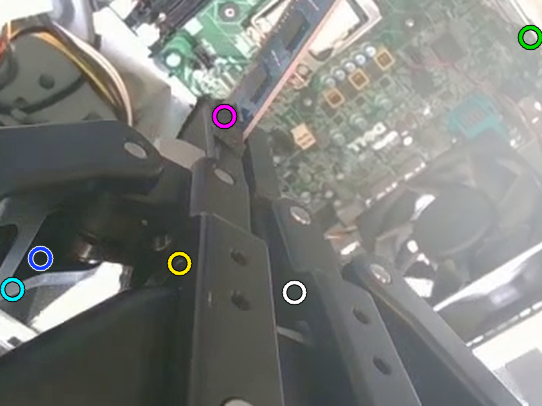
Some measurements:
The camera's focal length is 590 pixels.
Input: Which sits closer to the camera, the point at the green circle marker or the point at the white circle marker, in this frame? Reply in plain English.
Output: The point at the white circle marker is closest.
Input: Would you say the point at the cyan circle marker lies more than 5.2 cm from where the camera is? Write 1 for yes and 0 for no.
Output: 1
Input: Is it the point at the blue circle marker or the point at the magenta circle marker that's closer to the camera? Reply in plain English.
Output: The point at the blue circle marker is closest.
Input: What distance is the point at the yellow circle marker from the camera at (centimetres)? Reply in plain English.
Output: 9.2 cm, roughly.
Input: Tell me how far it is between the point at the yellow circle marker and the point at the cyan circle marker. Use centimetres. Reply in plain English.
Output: About 2.8 cm apart.
